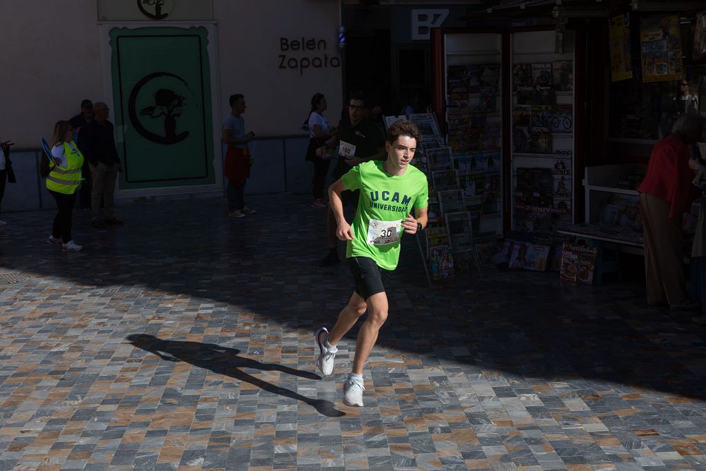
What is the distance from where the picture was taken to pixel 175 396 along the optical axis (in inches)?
241

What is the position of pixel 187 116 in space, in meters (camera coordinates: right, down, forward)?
(-2.88, -2.07, 16.30)

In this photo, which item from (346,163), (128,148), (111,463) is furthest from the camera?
(128,148)

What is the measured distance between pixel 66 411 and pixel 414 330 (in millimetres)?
2941

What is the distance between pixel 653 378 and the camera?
250 inches

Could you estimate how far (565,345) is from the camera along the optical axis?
7.16 meters

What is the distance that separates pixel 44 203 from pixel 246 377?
9.83 m

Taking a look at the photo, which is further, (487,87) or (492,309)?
(487,87)

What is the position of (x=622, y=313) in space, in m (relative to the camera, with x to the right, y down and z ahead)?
(2.33, 0.67, 8.05)

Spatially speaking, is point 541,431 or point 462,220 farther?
point 462,220

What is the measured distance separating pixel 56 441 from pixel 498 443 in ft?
8.32

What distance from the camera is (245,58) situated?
16422 mm

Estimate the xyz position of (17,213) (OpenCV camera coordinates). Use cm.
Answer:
(-537, -35, 1495)

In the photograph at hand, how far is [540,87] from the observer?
33.2ft

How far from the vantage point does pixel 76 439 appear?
5402mm

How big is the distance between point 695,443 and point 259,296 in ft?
15.6

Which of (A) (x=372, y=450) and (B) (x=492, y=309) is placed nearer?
(A) (x=372, y=450)

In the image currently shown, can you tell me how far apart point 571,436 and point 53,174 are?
26.0ft

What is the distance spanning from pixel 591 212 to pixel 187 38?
8.75 m

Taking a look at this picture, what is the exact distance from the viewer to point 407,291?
357 inches

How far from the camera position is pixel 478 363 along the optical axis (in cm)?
676

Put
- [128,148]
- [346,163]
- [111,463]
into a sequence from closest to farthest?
[111,463]
[346,163]
[128,148]

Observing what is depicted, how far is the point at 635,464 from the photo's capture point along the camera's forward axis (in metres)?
4.93
